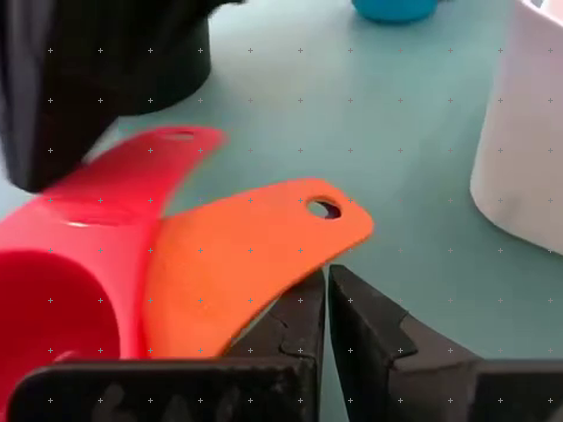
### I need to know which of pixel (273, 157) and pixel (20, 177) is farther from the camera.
pixel (273, 157)

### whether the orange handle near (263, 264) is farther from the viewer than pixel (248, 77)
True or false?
false

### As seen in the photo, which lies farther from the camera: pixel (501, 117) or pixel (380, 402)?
pixel (501, 117)

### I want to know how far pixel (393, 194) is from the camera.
about 16.6 cm

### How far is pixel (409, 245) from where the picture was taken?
about 14.9 cm

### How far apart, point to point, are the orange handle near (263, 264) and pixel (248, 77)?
about 17.4 cm

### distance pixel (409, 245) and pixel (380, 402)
about 9.7 cm

